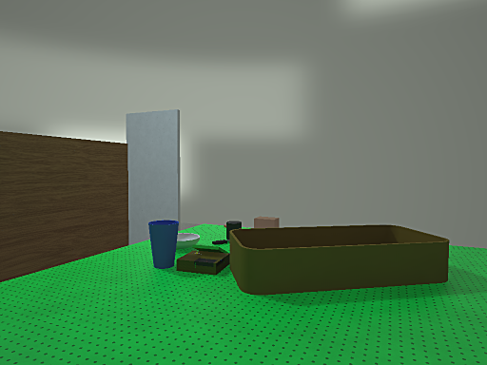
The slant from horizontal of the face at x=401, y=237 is 90°.
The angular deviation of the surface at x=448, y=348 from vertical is 90°.
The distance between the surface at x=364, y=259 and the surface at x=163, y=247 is 13.0 in.
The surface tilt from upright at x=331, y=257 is 0°.
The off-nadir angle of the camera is 88°.
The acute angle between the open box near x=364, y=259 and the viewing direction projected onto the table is 79°.
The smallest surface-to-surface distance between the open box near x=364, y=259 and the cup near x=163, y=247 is 3.7 in.
